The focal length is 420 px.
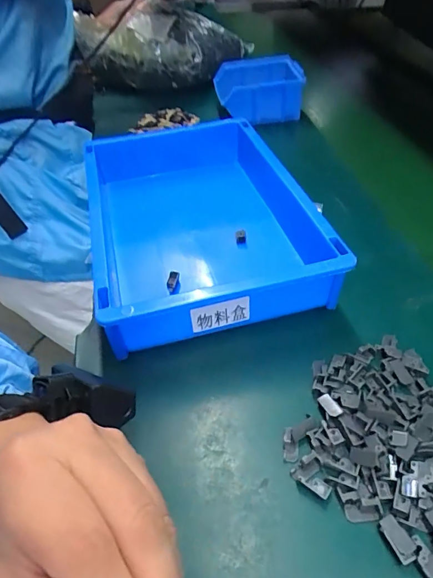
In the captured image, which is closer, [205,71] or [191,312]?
[191,312]

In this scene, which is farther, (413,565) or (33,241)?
(33,241)

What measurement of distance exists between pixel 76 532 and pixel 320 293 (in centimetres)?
27.8

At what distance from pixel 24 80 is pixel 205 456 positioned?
70.0 cm

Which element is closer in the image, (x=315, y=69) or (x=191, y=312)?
(x=191, y=312)

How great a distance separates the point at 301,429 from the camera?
300 millimetres

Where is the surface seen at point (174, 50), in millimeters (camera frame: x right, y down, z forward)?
(-77, -432, 754)

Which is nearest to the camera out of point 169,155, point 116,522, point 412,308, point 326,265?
point 116,522

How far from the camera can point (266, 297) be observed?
13.30 inches

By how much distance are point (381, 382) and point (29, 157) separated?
66.8 cm

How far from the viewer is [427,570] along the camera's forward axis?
0.771 feet

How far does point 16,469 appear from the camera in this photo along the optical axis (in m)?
0.136

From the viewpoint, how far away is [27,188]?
2.339 feet

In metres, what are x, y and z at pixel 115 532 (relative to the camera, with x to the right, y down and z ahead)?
(-0.032, 0.077, 0.132)

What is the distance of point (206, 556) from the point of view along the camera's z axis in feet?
0.830

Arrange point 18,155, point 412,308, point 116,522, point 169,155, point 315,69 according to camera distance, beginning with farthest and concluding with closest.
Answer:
point 315,69 > point 18,155 > point 169,155 > point 412,308 > point 116,522

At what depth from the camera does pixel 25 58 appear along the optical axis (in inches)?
27.23

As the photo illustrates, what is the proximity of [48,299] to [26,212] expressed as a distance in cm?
16.1

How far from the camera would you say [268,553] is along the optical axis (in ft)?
0.835

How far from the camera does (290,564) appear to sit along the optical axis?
0.820 feet

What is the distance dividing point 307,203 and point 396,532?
10.60 inches

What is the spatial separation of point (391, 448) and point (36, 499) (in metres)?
0.236

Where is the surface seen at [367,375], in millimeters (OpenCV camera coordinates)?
(119, 68, 330)
